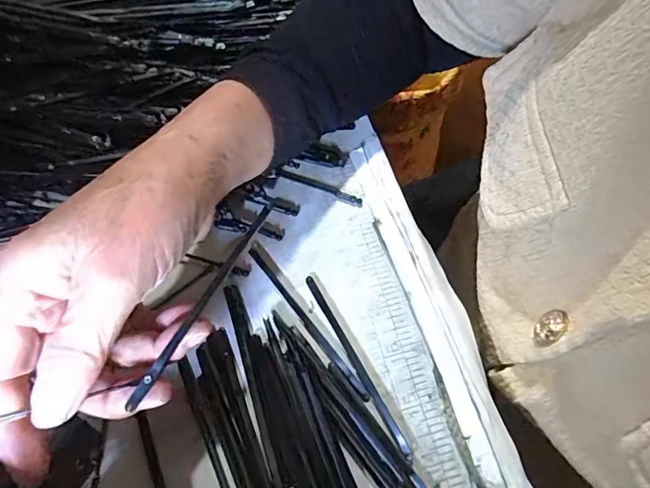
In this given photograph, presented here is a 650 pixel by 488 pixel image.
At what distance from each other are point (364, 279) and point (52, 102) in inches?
8.71

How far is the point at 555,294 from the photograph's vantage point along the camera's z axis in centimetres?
23.0

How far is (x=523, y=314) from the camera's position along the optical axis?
9.71 inches

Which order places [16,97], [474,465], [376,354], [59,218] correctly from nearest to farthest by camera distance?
[59,218], [474,465], [376,354], [16,97]

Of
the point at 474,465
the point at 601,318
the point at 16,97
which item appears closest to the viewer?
the point at 601,318

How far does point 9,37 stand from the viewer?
0.325m

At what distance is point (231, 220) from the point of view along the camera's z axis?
0.907 ft

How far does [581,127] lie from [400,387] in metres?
0.145

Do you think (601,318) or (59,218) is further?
(601,318)

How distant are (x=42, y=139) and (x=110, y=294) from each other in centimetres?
16.7

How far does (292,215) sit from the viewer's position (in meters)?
0.286

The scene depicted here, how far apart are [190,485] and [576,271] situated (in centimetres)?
20.0

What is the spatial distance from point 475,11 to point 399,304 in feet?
0.537

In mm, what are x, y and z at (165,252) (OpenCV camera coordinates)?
(-60, 3, 185)

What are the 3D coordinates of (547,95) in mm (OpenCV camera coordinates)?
(99, -66, 208)

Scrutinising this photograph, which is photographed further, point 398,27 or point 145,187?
point 398,27

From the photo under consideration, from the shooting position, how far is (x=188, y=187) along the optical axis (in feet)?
0.631

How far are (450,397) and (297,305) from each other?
0.088 metres

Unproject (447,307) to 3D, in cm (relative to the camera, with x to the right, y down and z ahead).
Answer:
(6.4, 3.2, 25.6)

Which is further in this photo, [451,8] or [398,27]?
[398,27]

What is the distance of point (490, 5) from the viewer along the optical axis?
24.5cm

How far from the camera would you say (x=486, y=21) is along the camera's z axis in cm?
25.6

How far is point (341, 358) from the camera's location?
25.0 centimetres
